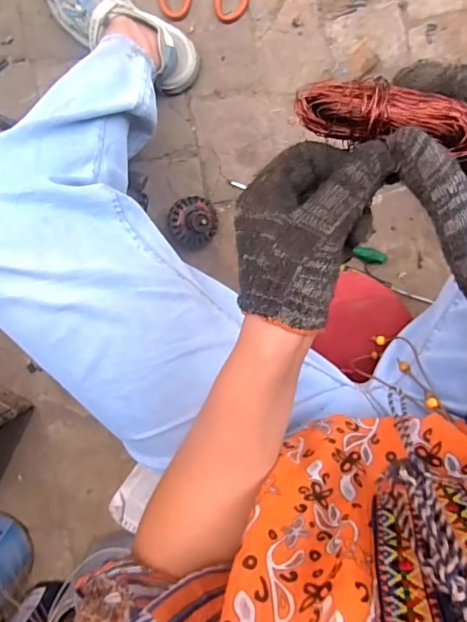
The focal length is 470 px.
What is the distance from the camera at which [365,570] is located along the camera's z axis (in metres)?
0.27

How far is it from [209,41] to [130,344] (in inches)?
21.24

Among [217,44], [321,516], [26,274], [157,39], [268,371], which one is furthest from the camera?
[217,44]

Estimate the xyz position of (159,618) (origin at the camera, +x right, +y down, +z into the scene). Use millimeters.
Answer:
(-40, 164, 264)

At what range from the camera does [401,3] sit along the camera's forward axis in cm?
67.5

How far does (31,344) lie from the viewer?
0.40m

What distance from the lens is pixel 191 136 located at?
738mm

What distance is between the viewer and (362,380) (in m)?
0.52

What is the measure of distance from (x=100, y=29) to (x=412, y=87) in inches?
20.64

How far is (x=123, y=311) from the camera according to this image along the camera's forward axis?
1.340 feet

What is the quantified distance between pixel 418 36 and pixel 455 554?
0.72 m

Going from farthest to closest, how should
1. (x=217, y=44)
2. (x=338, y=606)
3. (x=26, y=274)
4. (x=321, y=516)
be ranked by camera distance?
(x=217, y=44)
(x=26, y=274)
(x=321, y=516)
(x=338, y=606)

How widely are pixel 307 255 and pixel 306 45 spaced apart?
0.59 meters

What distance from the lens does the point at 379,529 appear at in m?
0.30

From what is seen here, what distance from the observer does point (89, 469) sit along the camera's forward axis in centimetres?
86.8

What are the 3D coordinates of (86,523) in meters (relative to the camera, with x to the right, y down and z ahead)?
(-0.264, 0.379, 0.874)

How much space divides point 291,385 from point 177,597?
0.14 meters

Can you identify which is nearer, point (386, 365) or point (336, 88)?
point (336, 88)

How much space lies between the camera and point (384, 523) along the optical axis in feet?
1.01

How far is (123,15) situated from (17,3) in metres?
0.24

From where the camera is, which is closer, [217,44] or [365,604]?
[365,604]

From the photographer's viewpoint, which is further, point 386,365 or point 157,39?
point 157,39

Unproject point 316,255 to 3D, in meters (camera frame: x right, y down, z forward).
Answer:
(0.045, -0.031, 0.252)
